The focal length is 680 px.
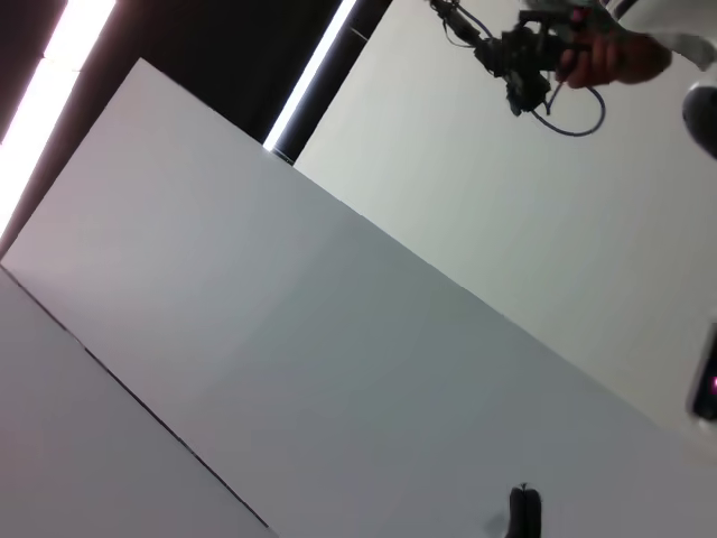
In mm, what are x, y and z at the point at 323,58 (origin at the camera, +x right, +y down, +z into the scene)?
(-133, -1020, 3278)

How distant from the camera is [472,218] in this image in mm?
2015

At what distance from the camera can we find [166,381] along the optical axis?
92.1cm

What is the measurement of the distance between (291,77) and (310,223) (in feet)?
8.578

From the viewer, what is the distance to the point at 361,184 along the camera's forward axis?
215.6cm

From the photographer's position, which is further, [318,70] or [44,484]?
[318,70]

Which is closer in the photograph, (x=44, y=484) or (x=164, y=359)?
(x=44, y=484)

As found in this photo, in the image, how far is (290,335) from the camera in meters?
0.864

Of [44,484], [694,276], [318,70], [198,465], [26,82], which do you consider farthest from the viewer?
[318,70]

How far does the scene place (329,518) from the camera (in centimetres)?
82.4

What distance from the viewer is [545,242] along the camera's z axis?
194.1 cm

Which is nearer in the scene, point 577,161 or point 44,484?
point 44,484

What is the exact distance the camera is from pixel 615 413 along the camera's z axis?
725mm

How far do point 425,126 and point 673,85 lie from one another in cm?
68.8

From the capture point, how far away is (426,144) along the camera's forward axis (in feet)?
6.843

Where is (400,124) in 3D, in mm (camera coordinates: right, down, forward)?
(154, -459, 2132)

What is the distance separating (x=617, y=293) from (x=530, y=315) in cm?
23.8

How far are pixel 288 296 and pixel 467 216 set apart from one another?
124.0 centimetres

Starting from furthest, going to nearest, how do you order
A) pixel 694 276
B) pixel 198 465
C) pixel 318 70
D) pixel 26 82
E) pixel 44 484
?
1. pixel 318 70
2. pixel 26 82
3. pixel 694 276
4. pixel 198 465
5. pixel 44 484

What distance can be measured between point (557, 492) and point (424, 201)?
140.4cm

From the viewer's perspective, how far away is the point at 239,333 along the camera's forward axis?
0.890 metres

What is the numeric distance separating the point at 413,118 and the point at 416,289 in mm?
1398

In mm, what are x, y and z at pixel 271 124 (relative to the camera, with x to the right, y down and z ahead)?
(-386, -714, 3320)
